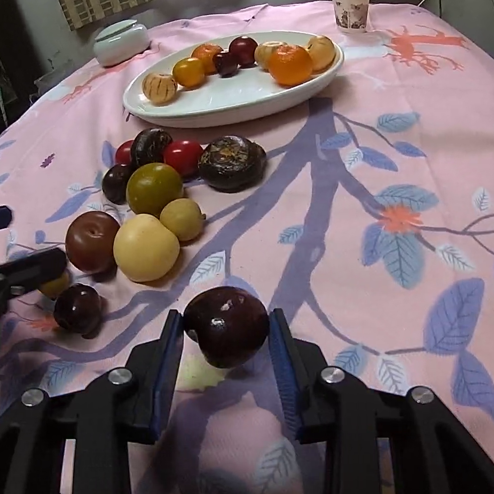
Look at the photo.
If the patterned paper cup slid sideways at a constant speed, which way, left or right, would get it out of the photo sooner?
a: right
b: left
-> a
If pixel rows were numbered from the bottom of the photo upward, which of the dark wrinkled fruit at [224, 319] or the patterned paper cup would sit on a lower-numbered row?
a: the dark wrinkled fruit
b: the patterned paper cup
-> a
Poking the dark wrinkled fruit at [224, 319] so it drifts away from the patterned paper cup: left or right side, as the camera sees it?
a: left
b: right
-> b
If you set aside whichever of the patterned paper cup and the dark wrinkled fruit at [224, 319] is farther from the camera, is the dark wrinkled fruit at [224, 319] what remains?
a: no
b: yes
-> b
